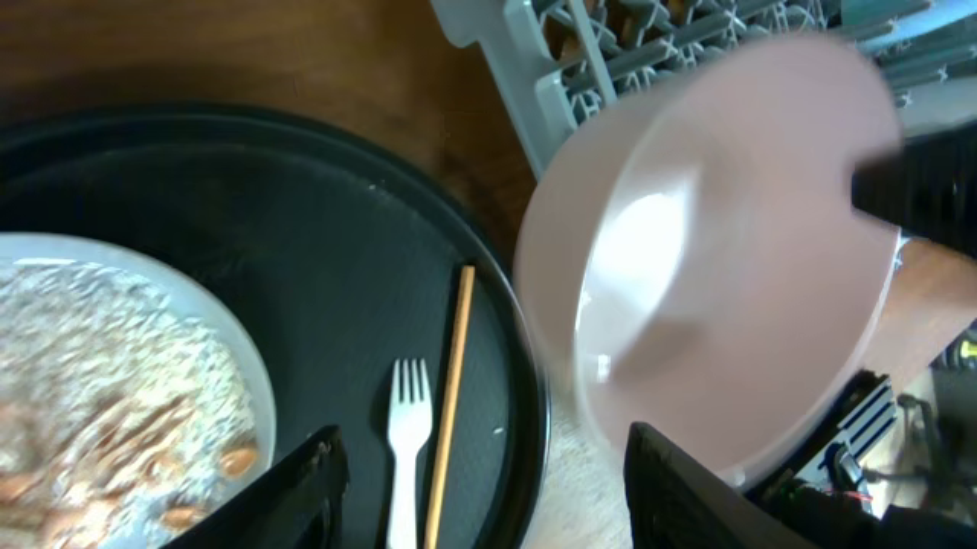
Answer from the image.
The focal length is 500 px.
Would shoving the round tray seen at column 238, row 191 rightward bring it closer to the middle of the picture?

yes

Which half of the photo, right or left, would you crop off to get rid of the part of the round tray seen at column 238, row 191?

left

